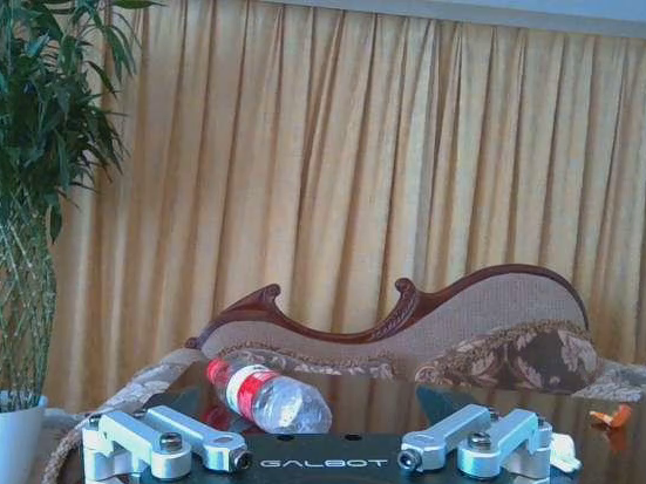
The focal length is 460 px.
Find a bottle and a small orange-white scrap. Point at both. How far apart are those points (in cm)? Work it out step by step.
Bottle: pixel (281, 404), depth ~ 46.8 cm
Small orange-white scrap: pixel (618, 418), depth ~ 62.4 cm
Gap across the image ~ 46.1 cm
Depth gap = 62.4 - 46.8 = 15.6 cm
Distance = sqrt(gap across the image**2 + depth gap**2) = sqrt(46.1**2 + 15.6**2) = 48.7 cm
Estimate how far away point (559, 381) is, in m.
1.657
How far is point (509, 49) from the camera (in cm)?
246.7
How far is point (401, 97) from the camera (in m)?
2.443
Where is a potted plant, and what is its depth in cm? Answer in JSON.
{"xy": [17, 84], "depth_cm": 163.3}
